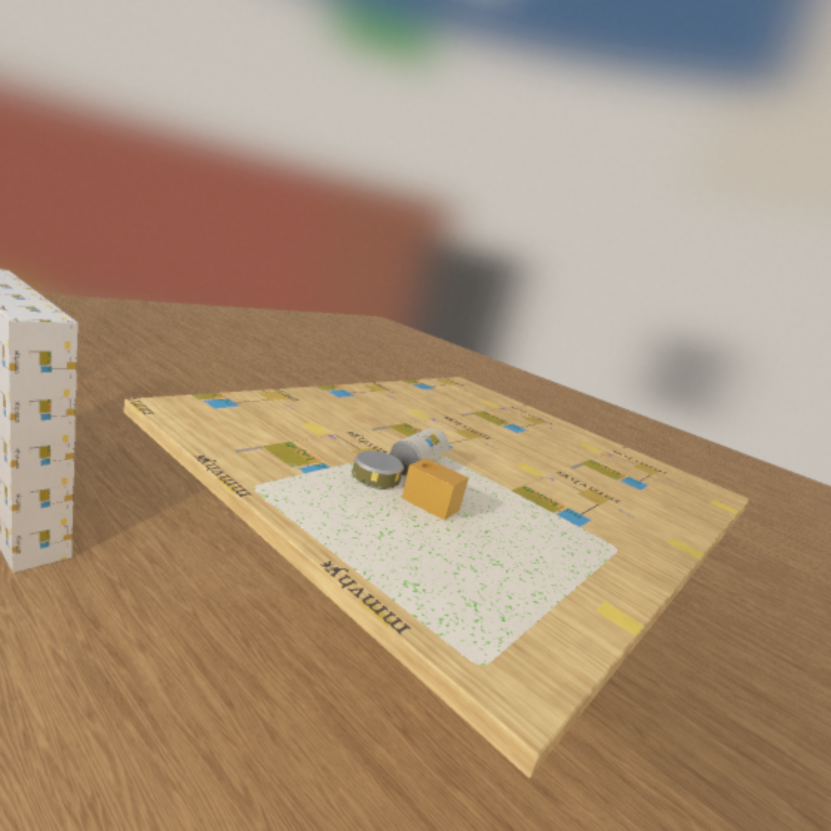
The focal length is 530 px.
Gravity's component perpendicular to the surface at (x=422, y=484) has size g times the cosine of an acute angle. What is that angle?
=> about 90 deg
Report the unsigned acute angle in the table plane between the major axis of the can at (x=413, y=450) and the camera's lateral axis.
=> about 61 deg
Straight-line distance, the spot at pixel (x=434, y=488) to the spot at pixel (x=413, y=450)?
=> about 114 mm
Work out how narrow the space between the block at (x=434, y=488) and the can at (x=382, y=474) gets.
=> about 26 mm
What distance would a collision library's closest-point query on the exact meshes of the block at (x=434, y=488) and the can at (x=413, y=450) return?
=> about 28 mm
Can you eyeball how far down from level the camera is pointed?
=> about 18 deg
